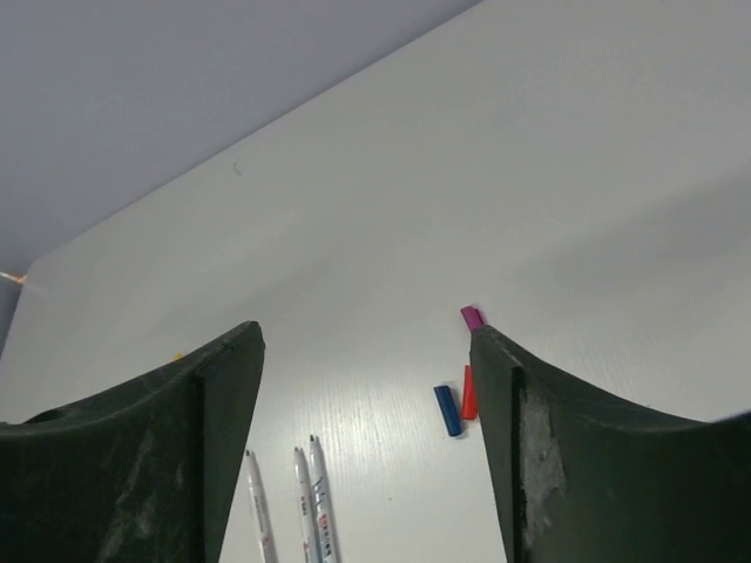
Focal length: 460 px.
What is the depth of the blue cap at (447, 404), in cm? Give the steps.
True size ≈ 3.9 cm
Opposite edges: (441, 386), (457, 435)
Size in the image = √((457 - 441)² + (435 - 386)²) = 52 px
Distance = focal length · true size / size in the image = 460 · 3.9 / 52 = 34.5 cm
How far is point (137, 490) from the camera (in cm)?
7.3
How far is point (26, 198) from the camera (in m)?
0.704
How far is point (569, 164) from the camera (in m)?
0.416
